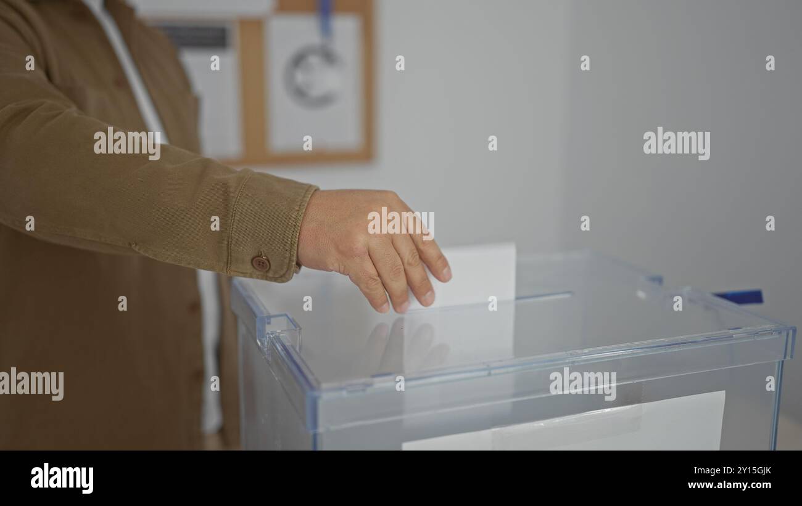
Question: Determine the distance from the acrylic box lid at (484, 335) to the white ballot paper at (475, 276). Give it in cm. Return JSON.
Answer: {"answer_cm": 8.4}

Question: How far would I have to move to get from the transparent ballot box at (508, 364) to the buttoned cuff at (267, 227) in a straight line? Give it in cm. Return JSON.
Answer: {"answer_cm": 22.7}

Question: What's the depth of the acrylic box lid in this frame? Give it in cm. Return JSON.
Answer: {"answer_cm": 89.6}

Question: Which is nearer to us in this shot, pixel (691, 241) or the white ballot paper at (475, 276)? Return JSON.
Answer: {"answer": "white ballot paper at (475, 276)"}

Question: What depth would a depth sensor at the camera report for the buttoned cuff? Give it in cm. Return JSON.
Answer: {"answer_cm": 87.5}

